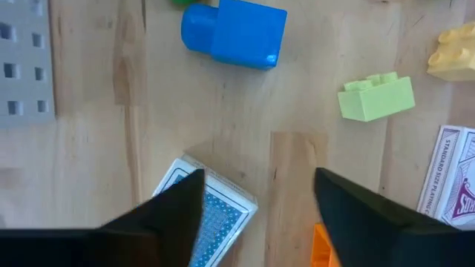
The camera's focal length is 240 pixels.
From the camera's view, which side of the green brick @ [376, 96] faces away from the blue-patterned card pack, left or right, so a sideways reach there won't hit the blue-patterned card pack?

Right

Pushing the blue brick @ [236, 33] in a straight line until it touches the green brick @ [376, 96]: which way does the blue brick @ [236, 33] travel in the camera's view, right or left?

Right

